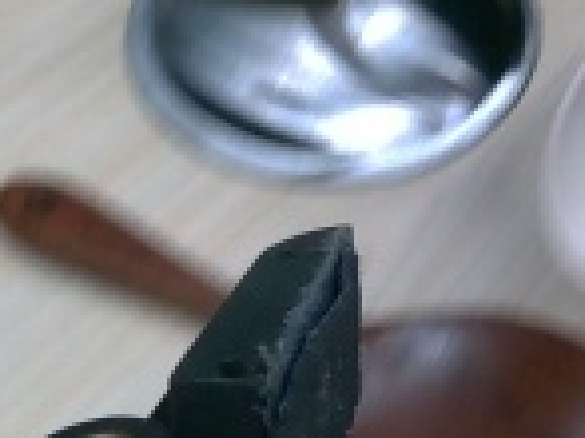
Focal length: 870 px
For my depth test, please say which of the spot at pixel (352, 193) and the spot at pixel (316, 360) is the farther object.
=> The spot at pixel (352, 193)
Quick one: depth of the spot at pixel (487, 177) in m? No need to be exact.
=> ~0.28 m
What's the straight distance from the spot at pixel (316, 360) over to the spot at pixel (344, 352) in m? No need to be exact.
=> ~0.01 m
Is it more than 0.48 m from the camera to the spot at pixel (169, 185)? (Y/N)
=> N
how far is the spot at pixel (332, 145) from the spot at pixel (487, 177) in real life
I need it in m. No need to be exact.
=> ~0.05 m
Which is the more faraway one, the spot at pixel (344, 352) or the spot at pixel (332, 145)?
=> The spot at pixel (332, 145)
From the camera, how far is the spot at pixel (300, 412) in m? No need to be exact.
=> ~0.08 m
